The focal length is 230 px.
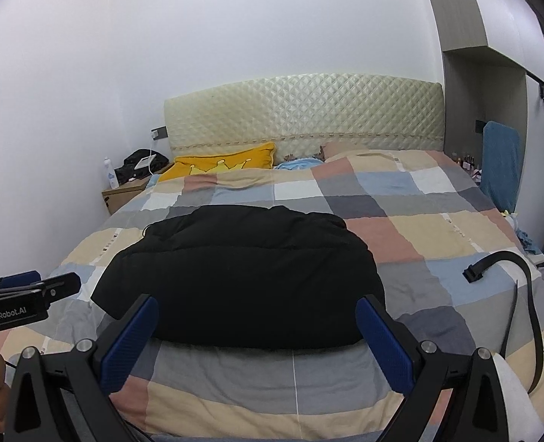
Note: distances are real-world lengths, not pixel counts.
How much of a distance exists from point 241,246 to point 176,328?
19.1 cm

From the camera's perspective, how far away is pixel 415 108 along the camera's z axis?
0.990 metres

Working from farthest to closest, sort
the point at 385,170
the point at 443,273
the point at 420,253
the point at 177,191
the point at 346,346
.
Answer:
the point at 177,191, the point at 385,170, the point at 420,253, the point at 443,273, the point at 346,346

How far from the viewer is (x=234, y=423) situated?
24.8cm

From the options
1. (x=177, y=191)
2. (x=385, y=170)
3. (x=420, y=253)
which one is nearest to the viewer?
(x=420, y=253)

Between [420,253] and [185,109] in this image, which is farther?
[185,109]

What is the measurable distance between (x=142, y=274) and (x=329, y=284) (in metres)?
0.340

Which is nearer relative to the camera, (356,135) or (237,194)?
(237,194)

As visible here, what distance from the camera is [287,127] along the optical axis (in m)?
1.197

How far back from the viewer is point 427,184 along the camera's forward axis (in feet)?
2.610

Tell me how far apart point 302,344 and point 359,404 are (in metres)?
0.136

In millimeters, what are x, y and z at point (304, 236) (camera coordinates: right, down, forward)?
(64, 29, 450)

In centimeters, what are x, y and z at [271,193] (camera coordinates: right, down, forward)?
(-0.3, -11.0, 92.7)

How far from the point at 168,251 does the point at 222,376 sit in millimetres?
252

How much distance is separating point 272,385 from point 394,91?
4.368ft

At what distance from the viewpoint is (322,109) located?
3.666 ft

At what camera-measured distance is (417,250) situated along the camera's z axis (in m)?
0.522

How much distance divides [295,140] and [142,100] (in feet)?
3.572

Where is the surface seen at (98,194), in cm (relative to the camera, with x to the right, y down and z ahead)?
(-111.9, -18.4, 121.1)

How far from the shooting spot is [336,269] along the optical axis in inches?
14.91

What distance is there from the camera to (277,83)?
3.582ft

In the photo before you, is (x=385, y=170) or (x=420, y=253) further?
(x=385, y=170)

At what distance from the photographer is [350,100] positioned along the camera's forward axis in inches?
41.76
